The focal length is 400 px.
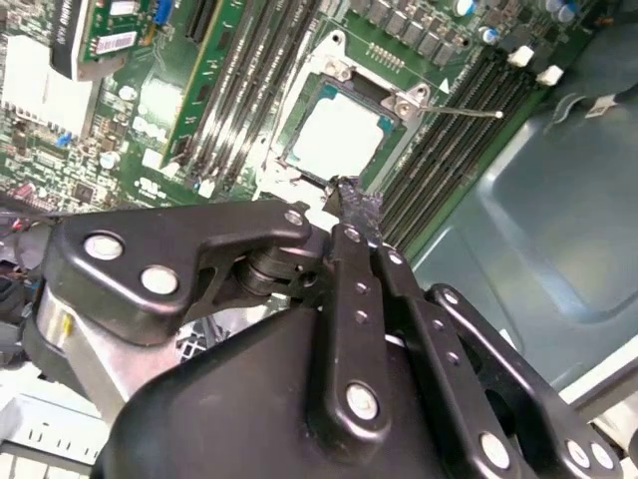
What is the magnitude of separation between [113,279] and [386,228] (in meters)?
0.22

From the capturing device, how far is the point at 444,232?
26.3 centimetres

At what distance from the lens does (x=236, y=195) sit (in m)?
0.26

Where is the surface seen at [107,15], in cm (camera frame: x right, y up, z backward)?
(-8.3, 8.8, -15.5)

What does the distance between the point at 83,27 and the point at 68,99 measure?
0.299ft

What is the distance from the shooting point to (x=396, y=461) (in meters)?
0.06

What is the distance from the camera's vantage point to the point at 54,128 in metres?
0.24

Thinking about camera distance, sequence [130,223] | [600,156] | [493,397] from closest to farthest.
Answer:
[130,223] < [493,397] < [600,156]

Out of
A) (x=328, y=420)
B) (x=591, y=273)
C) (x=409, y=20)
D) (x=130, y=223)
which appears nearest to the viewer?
(x=328, y=420)

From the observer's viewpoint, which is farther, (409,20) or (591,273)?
(409,20)

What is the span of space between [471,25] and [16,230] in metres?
0.31

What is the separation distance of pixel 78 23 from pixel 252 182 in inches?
4.99

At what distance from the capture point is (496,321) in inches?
7.35

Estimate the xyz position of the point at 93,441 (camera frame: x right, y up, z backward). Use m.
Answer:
(-0.155, -0.141, -0.270)

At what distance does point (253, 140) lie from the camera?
0.783ft

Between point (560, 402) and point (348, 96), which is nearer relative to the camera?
point (560, 402)

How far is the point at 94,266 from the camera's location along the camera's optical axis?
0.06m

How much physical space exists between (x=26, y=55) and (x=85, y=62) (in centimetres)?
8.4

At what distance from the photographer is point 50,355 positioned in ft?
0.25

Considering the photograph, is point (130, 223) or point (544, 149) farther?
point (544, 149)

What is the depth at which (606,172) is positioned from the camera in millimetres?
170

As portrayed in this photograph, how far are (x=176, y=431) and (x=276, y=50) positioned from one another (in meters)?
0.20

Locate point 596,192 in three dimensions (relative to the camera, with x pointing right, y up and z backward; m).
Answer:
(0.121, 0.020, -0.170)
